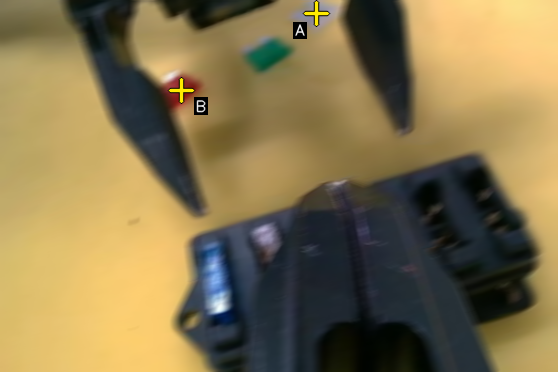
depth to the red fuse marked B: 18.0 centimeters
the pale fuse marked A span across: 2.0 centimeters
